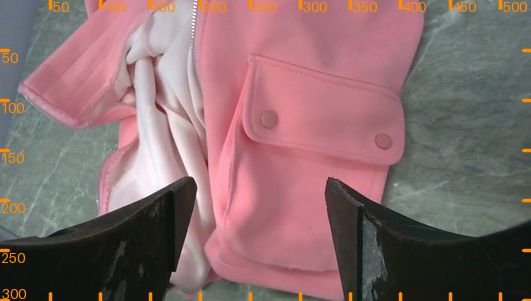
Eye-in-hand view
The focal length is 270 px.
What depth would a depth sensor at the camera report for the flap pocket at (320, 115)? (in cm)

approx. 24.5 cm

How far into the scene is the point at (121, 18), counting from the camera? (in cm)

approx. 32.7 cm

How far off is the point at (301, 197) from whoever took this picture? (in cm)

approx. 25.5 cm

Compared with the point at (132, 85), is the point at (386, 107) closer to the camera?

yes

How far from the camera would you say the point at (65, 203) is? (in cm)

approx. 46.0 cm

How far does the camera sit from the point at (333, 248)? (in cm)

approx. 25.2 cm

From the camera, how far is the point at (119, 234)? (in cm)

approx. 7.9 cm

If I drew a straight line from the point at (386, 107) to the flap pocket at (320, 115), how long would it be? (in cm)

approx. 6.6 cm

